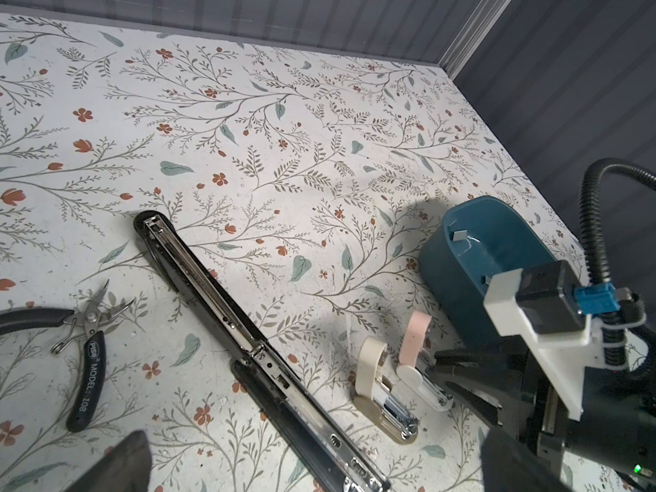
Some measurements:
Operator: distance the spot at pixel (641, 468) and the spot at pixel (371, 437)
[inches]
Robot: 6.9 inches
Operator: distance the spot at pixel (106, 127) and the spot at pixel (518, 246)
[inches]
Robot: 19.9 inches
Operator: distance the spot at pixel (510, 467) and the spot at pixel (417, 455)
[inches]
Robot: 9.9 inches
